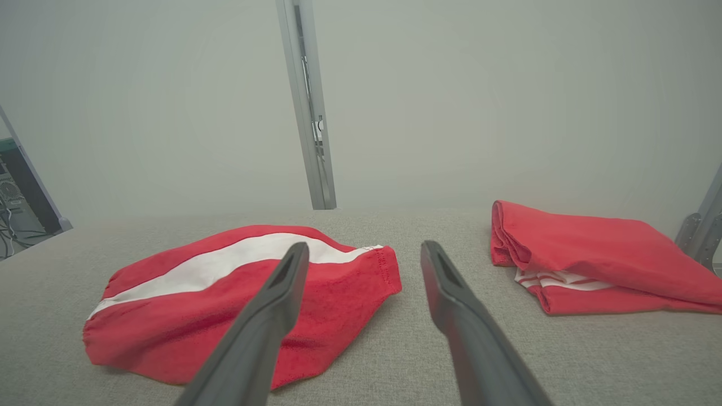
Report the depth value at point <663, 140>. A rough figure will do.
about 24 inches
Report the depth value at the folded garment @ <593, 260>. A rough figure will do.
about 10 inches
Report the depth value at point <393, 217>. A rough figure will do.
about 18 inches
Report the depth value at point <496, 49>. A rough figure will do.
about 24 inches
